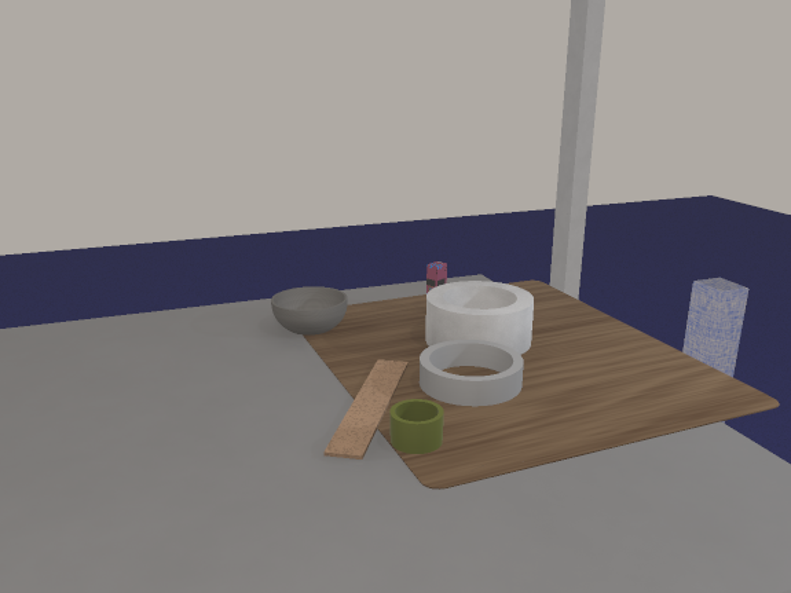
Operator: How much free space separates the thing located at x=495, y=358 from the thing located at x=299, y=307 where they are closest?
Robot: 13.0 cm
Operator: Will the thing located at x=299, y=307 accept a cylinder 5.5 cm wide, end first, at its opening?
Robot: yes
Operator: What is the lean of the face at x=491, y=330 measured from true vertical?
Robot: 0°
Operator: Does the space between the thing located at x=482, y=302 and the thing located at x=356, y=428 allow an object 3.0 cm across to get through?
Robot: yes
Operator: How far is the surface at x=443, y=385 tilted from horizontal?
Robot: 90°
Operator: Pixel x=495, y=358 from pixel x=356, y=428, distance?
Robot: 17.3 cm
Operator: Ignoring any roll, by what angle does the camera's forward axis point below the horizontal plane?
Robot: 19°
